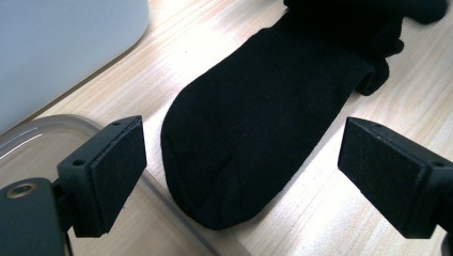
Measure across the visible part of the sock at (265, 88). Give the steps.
Real span ≈ 8.0 cm
Edges: (230, 55), (319, 139)
Apparent span = √((319 − 230)² + (139 − 55)²) = 122 px
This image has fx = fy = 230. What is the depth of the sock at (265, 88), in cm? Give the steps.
Distance = focal length × real span ÷ apparent span = 230 × 8.0 ÷ 122 = 15.1 cm
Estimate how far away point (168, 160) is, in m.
0.127
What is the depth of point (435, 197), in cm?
6.1
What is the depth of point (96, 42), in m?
0.126
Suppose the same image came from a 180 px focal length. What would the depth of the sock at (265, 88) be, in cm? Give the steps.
Distance = focal length × real span ÷ apparent span = 180 × 8.0 ÷ 122 = 11.8 cm
